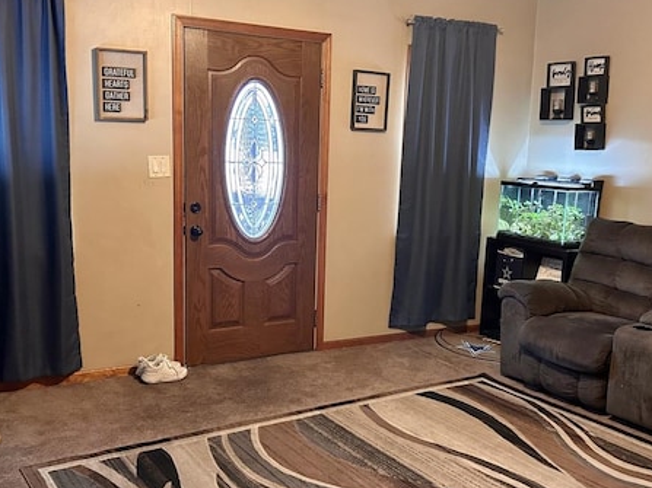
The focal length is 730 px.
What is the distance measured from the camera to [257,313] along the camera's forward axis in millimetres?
4752

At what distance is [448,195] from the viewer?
5.25 m

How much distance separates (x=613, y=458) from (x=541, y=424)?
0.44 m

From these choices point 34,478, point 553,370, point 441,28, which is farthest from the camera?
point 441,28

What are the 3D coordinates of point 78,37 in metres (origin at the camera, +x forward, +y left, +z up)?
(3.99, 1.33, 1.11)

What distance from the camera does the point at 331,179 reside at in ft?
16.0

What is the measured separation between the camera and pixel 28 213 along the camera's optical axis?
389 centimetres

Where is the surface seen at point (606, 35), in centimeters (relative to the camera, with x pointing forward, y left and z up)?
(506, -192, 143)

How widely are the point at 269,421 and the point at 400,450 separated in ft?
2.30

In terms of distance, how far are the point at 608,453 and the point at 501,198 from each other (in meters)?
2.52

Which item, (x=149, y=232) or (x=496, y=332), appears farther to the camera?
(x=496, y=332)

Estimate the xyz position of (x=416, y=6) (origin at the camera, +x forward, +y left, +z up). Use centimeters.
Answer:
(502, -61, 161)

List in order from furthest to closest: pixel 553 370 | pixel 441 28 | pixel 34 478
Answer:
pixel 441 28, pixel 553 370, pixel 34 478

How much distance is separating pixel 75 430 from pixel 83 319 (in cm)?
82

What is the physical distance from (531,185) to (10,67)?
11.3 feet

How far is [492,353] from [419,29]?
2.26m

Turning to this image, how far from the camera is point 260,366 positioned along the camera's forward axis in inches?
182

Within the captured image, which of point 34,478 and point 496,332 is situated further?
point 496,332

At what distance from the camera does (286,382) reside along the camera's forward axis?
4.33m

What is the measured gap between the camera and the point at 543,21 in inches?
217

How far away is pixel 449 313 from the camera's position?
17.7 feet

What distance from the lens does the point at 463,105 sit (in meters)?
5.19

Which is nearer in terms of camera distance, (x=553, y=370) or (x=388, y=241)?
(x=553, y=370)
